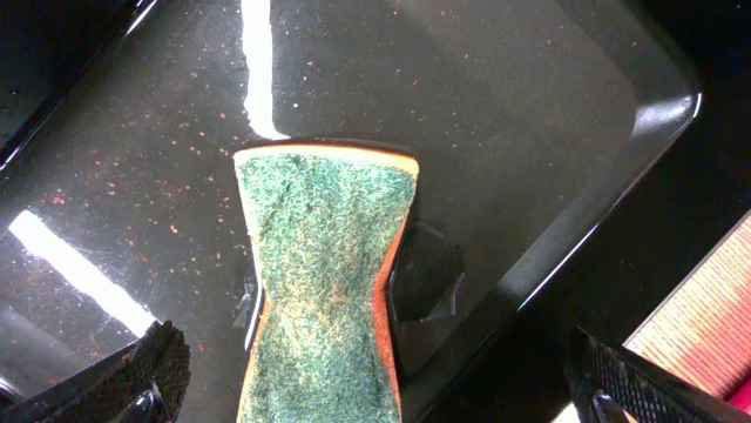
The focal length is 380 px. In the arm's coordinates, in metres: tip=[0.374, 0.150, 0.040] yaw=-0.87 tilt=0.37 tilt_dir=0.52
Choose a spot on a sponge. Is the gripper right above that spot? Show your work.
Sponge: at (303, 174)
Spot straight below the gripper: (366, 302)
Offset right in the picture ≈ -0.021 m
Offset up in the picture ≈ 0.044 m
Picture right, in the arm's axes = (cos(yaw), sin(yaw)) = (cos(-0.87), sin(-0.87)) = (0.645, -0.764)
Picture up, in the arm's axes = (-sin(yaw), cos(yaw)) = (0.764, 0.645)
Move = offset right × picture right + offset up × picture up = -0.021 × (0.645, -0.764) + 0.044 × (0.764, 0.645) = (0.020, 0.044) m
New position = tip + move = (0.374, 0.150) + (0.020, 0.044) = (0.394, 0.194) m
Distance to move = √(0.020² + 0.044²) = 0.048 m
Lined up (within 0.02 m)? 0.048 ≥ 0.02, so no
